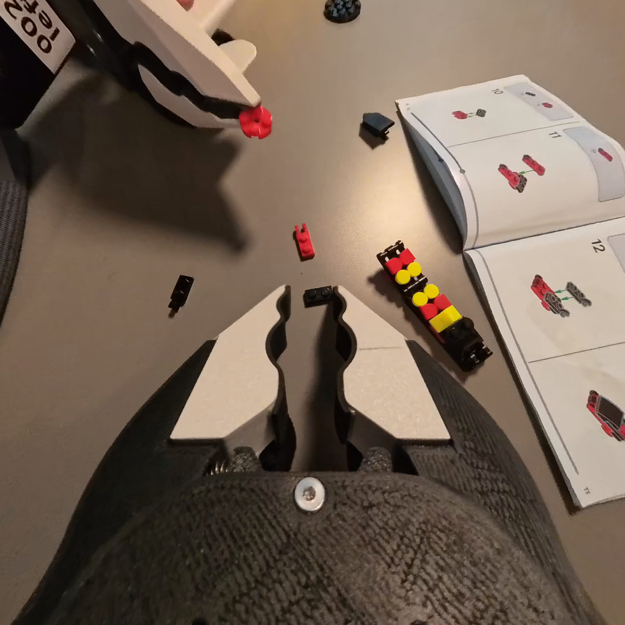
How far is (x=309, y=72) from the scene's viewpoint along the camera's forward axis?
213mm

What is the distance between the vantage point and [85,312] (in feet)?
0.520

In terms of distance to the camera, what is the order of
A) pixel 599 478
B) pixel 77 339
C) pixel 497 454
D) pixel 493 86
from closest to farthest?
pixel 497 454 < pixel 599 478 < pixel 77 339 < pixel 493 86

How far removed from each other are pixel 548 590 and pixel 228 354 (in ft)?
0.283

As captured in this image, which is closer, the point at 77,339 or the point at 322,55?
the point at 77,339

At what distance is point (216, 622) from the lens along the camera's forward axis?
0.037 meters

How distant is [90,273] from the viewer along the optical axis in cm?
16.6

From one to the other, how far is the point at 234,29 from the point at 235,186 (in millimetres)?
171

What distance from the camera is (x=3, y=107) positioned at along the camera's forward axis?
15.5cm

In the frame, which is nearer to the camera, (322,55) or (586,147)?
(586,147)

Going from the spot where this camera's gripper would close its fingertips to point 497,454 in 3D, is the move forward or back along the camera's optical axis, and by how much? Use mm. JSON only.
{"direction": "back", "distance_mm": 93}

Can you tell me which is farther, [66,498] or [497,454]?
[66,498]

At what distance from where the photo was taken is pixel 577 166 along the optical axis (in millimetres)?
153

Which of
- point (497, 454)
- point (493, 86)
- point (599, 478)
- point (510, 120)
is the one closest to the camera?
point (497, 454)

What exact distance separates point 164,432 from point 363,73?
27.6 centimetres

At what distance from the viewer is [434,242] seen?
0.536 feet

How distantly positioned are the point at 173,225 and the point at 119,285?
51mm

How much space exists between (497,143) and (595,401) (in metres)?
0.156

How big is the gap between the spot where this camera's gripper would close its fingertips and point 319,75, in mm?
187

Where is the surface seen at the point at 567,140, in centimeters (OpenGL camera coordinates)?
(15.6, 10.6, -16.1)

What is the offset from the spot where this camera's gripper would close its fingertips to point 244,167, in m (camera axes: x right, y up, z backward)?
(-0.048, 0.090, -0.034)

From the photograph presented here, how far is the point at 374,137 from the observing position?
7.49 inches

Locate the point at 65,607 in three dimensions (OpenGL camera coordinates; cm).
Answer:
(-3.6, -4.3, -3.9)

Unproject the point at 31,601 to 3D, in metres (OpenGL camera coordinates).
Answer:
(-0.044, -0.046, -0.041)

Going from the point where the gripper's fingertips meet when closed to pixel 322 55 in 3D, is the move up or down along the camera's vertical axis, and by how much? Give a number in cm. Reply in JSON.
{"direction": "up", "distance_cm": 20.1}

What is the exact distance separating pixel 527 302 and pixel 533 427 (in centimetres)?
6.6

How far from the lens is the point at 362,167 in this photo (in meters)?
0.183
